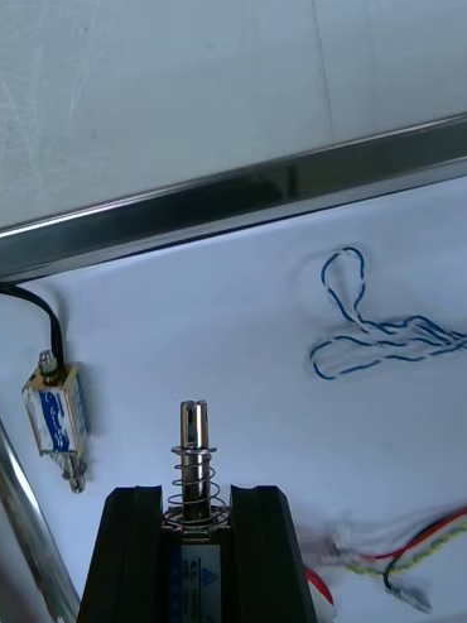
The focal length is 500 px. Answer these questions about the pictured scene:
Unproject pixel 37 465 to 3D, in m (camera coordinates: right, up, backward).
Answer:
(-0.075, -0.059, -0.189)

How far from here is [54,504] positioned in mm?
197

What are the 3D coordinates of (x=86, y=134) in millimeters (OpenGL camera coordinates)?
(-45, 54, -146)

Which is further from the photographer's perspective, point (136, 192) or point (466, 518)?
point (466, 518)

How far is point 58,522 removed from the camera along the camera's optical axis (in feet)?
0.66

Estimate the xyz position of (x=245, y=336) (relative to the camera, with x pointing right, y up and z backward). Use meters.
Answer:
(0.004, -0.009, -0.176)

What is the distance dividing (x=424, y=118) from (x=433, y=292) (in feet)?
0.19

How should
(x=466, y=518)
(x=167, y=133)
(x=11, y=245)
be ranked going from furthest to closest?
1. (x=466, y=518)
2. (x=167, y=133)
3. (x=11, y=245)

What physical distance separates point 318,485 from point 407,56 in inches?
6.24

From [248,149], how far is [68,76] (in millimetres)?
59

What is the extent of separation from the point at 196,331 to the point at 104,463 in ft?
0.21

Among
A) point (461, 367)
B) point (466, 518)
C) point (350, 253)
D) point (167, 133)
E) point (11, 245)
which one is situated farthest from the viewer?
point (466, 518)

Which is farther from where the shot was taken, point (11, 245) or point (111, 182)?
point (111, 182)

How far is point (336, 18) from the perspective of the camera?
0.463 ft

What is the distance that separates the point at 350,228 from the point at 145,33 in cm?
8.8

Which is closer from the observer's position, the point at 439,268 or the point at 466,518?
the point at 439,268

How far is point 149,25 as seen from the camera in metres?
0.14

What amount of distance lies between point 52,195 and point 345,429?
13.6 cm

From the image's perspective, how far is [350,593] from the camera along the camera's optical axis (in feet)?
0.76

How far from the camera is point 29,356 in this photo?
17.1cm

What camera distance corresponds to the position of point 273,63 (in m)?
0.14

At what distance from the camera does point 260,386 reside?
0.18m

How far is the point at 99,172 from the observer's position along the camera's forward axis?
0.495 ft
